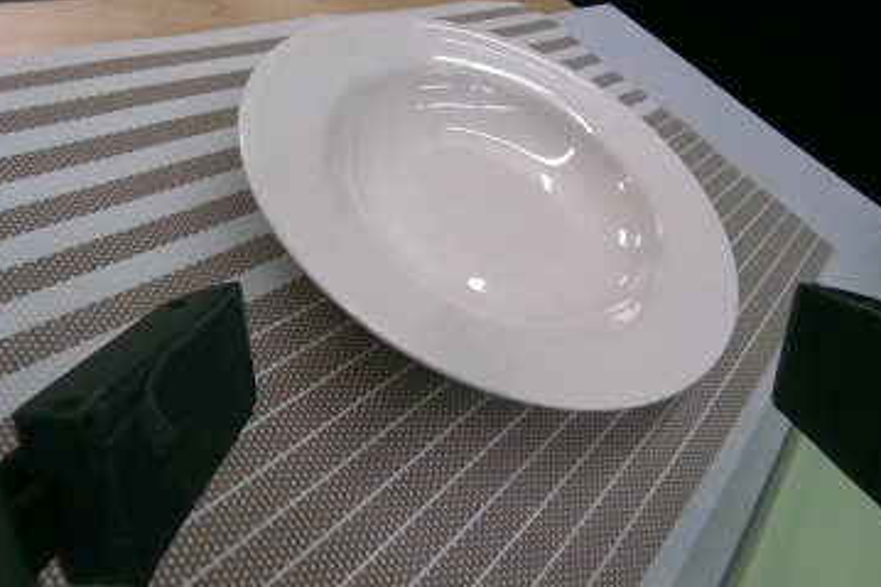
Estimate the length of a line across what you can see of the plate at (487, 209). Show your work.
Actual size: about 20.1 cm
Edges: (247, 91), (729, 333)
Size in the image = sqrt((729 - 247)^2 + (333 - 91)^2) = 539 px
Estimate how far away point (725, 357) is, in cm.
25.0
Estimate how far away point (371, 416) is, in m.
0.17
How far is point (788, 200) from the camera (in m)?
0.37
